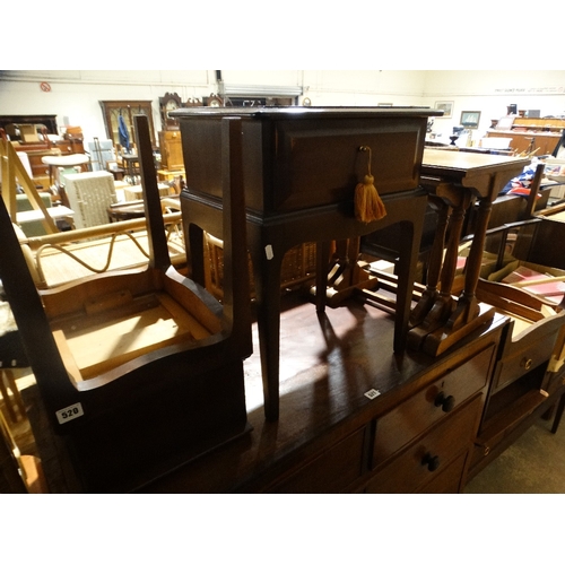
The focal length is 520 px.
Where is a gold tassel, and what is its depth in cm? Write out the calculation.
Location: (368, 198)
Endpoints: (364, 146), (368, 222)
Span in the image = sqrt((368 - 364)**2 + (222 - 146)**2) = 76 px
True span ~ 12.5 cm
Distance from the camera = focal length * true span / span in the image = 520 * 12.5 / 76 = 85.5 cm
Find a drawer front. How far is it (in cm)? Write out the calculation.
Location: (427, 407)
Endpoints: (372, 457), (494, 347)
Span in the image = sqrt((494 - 372)**2 + (457 - 347)**2) = 164 px
True span ~ 34.9 cm
Distance from the camera = focal length * true span / span in the image = 520 * 34.9 / 164 = 110.7 cm
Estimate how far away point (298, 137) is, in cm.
76.8
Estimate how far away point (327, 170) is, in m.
0.821
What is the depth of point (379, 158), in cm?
87.3
